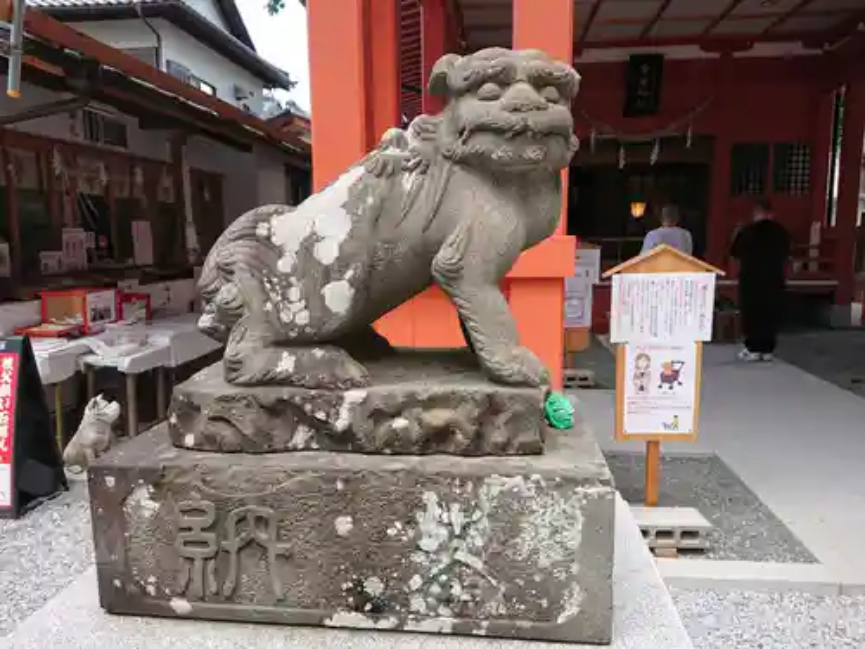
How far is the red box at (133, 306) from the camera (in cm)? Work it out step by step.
Opposite edges: (119, 305), (151, 305)
Real size ≈ 22.6 cm
Size in pixels = 151 - 119 = 32 px
Focal length ≈ 640 px
Distance from the camera = focal length × real size / size in pixels = 640 × 22.6 / 32 = 452.0 cm
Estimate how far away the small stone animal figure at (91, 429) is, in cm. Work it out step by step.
Opposite edges: (111, 399), (74, 474)
Real size ≈ 43.1 cm
Size in pixels = √((111 - 74)² + (474 - 399)²) = 84 px
Distance from the camera = focal length × real size / size in pixels = 640 × 43.1 / 84 = 328.4 cm
